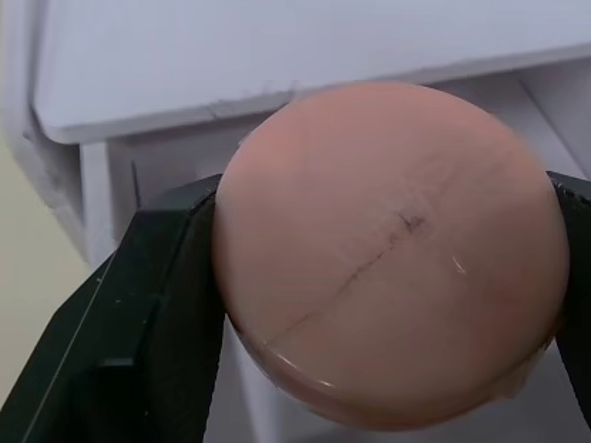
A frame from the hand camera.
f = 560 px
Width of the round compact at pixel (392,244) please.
5.5cm
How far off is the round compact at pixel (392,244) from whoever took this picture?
8.5cm
